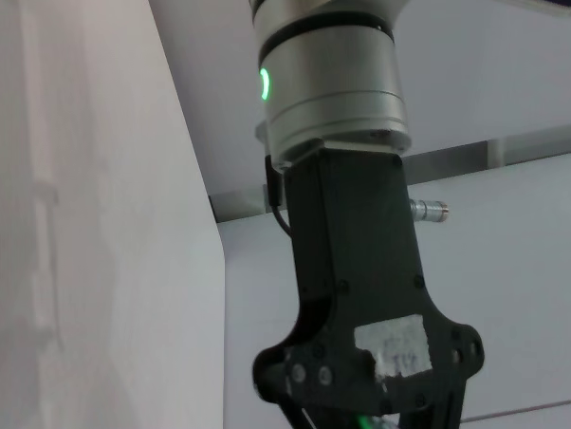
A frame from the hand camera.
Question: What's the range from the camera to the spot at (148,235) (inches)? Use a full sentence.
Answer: The depth of the spot at (148,235) is 17.8 in.

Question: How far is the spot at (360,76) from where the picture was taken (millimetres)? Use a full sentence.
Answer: The spot at (360,76) lies at roughly 189 mm from the camera.

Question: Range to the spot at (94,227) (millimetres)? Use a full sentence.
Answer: Looking through the camera, the spot at (94,227) is about 342 mm away.

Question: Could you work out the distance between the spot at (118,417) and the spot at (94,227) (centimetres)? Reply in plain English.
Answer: Straight-line distance, the spot at (118,417) to the spot at (94,227): 11.1 cm.

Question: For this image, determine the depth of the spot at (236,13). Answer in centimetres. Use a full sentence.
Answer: The spot at (236,13) appears at a camera distance of 59.4 cm.

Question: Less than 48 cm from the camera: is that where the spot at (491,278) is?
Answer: no

